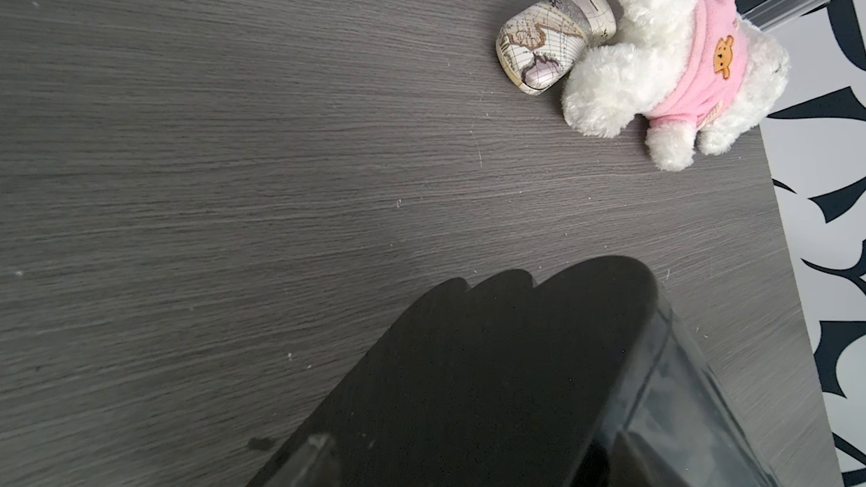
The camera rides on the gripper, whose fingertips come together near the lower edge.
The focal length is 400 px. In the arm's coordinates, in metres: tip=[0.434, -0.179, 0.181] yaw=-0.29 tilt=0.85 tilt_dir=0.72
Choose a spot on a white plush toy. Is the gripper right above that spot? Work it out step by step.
White plush toy: at (691, 66)
Spot straight below the gripper: (318, 383)
Gap right in the image: about 0.313 m
Gap up in the image: about 0.260 m
Image right, in the arm's axes = (cos(yaw), sin(yaw)) = (cos(-0.29), sin(-0.29)) = (0.958, -0.286)
Image up, in the arm's axes = (-sin(yaw), cos(yaw)) = (0.286, 0.958)
Move = gap right * image right + gap up * image up = 0.313 * (0.958, -0.286) + 0.260 * (0.286, 0.958) = (0.374, 0.160) m
New position = tip + move = (0.434, -0.179) + (0.374, 0.160) = (0.808, -0.019) m
Distance to move = sqrt(0.374^2 + 0.160^2) = 0.407 m
Lined up (within 0.02 m)? 0.407 >= 0.02, so no
